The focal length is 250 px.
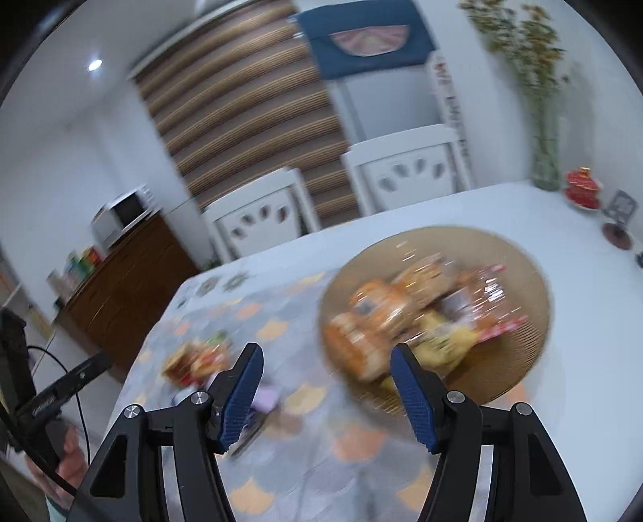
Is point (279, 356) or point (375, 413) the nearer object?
point (375, 413)

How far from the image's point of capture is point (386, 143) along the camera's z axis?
604 mm

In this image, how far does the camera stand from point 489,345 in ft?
0.729

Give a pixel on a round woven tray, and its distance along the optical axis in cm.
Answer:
(515, 257), 23.4 cm

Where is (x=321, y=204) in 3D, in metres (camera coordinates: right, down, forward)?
(-0.008, -0.587, 1.754)

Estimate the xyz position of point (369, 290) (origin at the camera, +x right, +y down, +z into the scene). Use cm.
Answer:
(5.6, 0.7, 29.6)

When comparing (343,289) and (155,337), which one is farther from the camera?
(155,337)

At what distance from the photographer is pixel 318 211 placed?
1780mm

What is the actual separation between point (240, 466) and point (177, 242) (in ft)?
6.133

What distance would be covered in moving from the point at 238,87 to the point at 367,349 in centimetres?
177.8

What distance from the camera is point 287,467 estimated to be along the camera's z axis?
0.219 meters

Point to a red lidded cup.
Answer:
(583, 189)

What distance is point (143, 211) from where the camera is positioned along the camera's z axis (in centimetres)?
139.4

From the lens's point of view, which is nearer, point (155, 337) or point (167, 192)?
point (155, 337)

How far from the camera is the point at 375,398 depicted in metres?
0.193

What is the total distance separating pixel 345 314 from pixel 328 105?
1.586 m

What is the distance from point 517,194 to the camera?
1.482ft

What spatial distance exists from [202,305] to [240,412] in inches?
22.31

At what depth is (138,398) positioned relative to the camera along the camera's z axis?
0.377 meters
